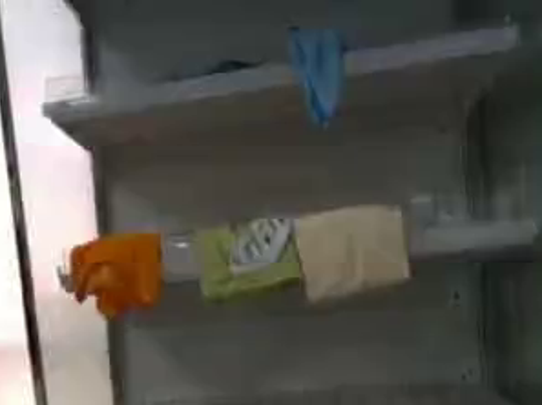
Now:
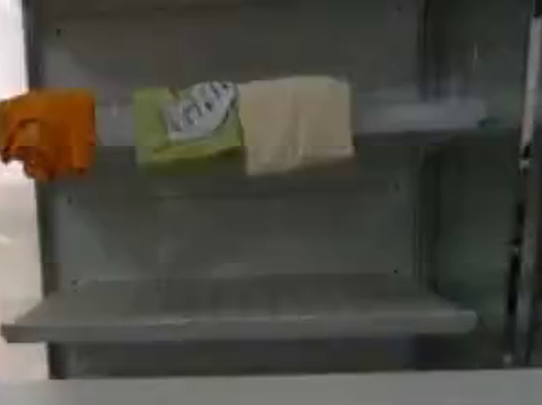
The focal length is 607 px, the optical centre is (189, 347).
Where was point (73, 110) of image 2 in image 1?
[141, 251]
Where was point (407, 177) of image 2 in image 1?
[467, 286]
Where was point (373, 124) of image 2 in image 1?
[427, 245]
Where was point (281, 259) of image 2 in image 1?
[346, 372]
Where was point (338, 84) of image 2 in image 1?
[390, 213]
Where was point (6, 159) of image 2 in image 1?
[81, 298]
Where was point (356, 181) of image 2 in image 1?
[415, 293]
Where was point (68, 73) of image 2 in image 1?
[134, 211]
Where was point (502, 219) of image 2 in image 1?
out of view
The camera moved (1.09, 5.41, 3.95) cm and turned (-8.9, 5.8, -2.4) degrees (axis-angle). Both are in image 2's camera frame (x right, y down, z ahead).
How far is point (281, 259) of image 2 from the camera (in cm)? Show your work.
Match in image 1: (346, 372)
Lens distortion: small
With the camera's turn undone = (346, 372) rotated by (8.9, -5.8, 2.4) degrees = (283, 283)
Parallax in y = 283 - 259 = 24 px
Pixels from centre = 283 - 347 = -64 px
Depth = (focal length * move down - pixels from centre * move ahead) / parallax = (607 * 5.41 - (-64) * 3.95) / 24 = (3283.87 - (-252.8)) / 24 = 3536.67 / 24 = 147.4 cm
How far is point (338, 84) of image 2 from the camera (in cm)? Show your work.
Match in image 1: (390, 213)
Lens distortion: small
With the camera's turn undone = (390, 213) rotated by (8.9, -5.8, 2.4) degrees = (339, 123)
Parallax in y = 123 - 84 = 39 px
Pixels from centre = 123 - 347 = -224 px
Depth = (focal length * move down - pixels from centre * move ahead) / parallax = (607 * 5.41 - (-224) * 3.95) / 39 = (3283.87 - (-884.8)) / 39 = 4168.67 / 39 = 106.9 cm
